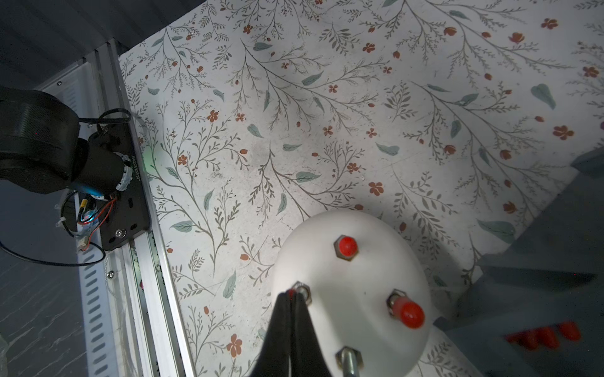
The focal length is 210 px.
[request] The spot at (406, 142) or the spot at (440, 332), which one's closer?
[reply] the spot at (440, 332)
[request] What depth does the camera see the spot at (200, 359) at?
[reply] 23.5 cm
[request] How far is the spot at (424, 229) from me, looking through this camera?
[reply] 22.7 cm
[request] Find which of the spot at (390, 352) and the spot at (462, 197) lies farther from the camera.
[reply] the spot at (462, 197)
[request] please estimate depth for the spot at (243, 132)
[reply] 30.8 cm
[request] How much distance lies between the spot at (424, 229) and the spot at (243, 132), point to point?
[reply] 25.6 cm
